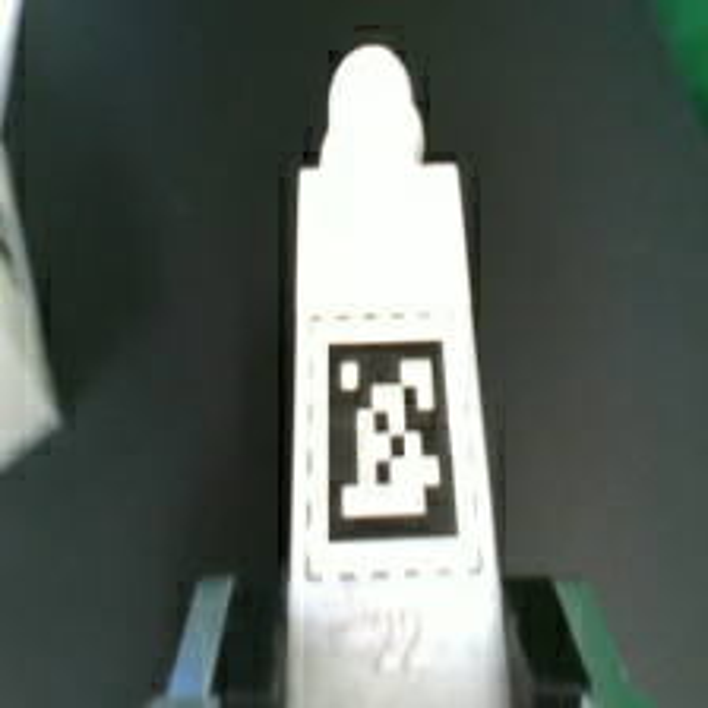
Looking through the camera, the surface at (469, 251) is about 163 millimeters away.
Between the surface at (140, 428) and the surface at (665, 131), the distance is 190 millimeters.
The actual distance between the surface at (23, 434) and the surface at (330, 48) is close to 122 millimeters.
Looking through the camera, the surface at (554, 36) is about 199 millimeters away.
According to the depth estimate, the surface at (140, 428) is 137 millimeters from the camera.
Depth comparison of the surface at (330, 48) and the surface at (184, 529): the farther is the surface at (330, 48).
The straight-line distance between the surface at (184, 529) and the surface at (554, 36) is 171 millimeters.
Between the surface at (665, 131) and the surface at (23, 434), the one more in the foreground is the surface at (23, 434).
